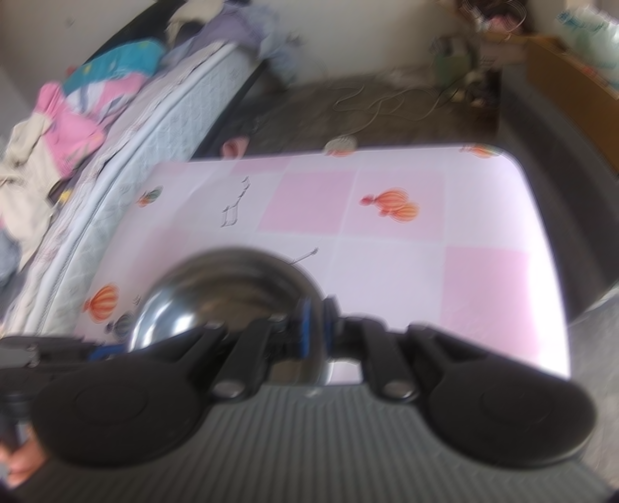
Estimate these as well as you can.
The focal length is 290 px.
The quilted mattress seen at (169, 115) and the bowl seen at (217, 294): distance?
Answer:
~844 millimeters
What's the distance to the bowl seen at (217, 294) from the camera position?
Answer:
~198 millimeters
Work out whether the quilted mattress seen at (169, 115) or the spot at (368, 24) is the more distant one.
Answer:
the spot at (368, 24)
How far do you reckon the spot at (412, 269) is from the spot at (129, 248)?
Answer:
~405 millimeters
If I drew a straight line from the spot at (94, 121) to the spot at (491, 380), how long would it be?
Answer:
~1186 millimeters
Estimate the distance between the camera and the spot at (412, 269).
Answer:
~237 millimeters
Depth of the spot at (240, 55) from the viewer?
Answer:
~1098 millimeters
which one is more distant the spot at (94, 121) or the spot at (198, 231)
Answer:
the spot at (94, 121)
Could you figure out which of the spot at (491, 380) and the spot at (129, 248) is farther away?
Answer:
the spot at (129, 248)
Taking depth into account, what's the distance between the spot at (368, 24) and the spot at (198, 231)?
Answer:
~1382 millimeters
